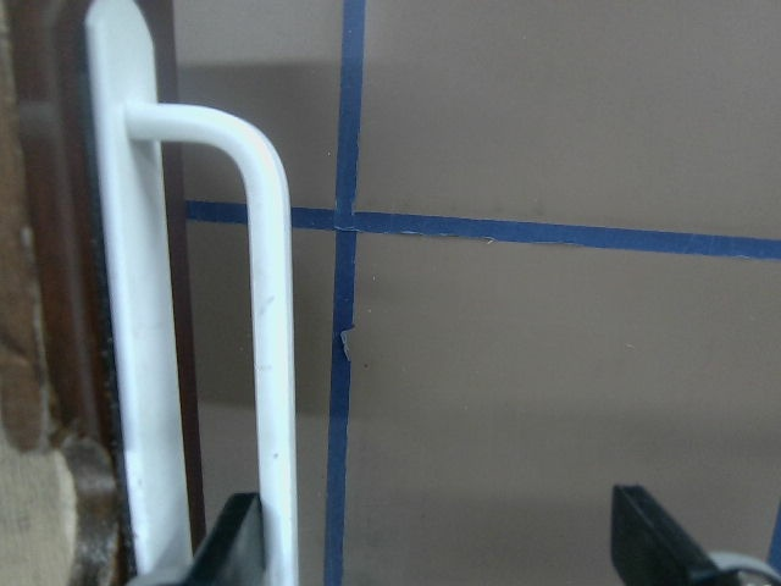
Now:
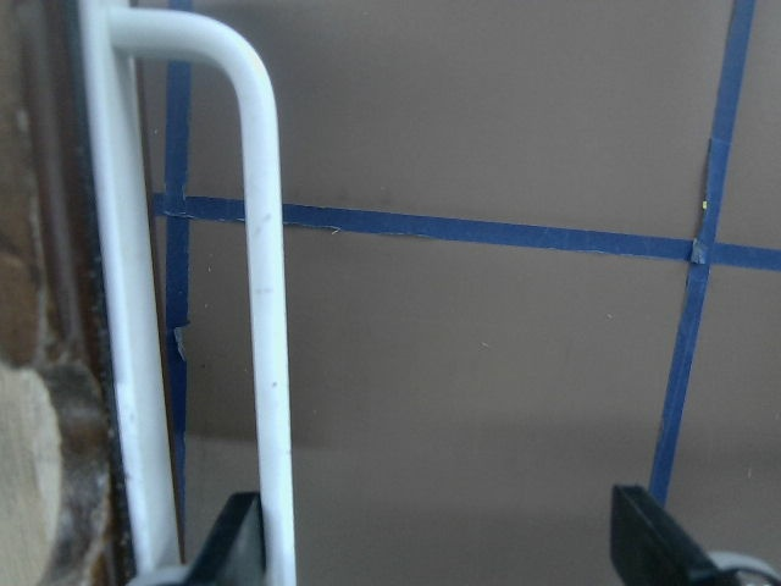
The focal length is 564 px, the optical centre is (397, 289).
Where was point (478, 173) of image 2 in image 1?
[628, 184]
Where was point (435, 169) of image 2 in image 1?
[586, 181]
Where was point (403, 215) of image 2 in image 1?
[554, 225]
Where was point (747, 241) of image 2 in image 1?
out of view
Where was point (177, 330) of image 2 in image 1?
[343, 333]
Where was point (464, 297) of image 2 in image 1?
[610, 301]
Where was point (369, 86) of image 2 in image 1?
[525, 105]
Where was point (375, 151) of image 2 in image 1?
[529, 166]
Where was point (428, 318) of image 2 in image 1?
[576, 321]
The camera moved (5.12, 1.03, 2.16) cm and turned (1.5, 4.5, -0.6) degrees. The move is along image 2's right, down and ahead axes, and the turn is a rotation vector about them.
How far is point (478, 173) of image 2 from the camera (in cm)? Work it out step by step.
Match in image 1: (628, 184)
Lens distortion: small
Corrected for the turn = (628, 184) rotated by (-1.5, -4.5, 0.6) degrees = (578, 204)
Shift in x = 578 - 478 = 100 px
Pixels from centre = 578 - 397 = 181 px
Depth = (focal length * move right - pixels from centre * move ahead) / shift = (564 * 5.12 - 181 * 2.16) / 100 = (2887.68 - 390.96) / 100 = 2496.72 / 100 = 25.0 cm
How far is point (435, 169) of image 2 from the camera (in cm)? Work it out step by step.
Match in image 1: (586, 181)
Lens distortion: small
Corrected for the turn = (586, 181) rotated by (-1.5, -4.5, 0.6) degrees = (538, 200)
Shift in x = 538 - 435 = 103 px
Pixels from centre = 538 - 397 = 141 px
Depth = (focal length * move right - pixels from centre * move ahead) / shift = (564 * 5.12 - 141 * 2.16) / 103 = (2887.68 - 304.56) / 103 = 2583.12 / 103 = 25.1 cm
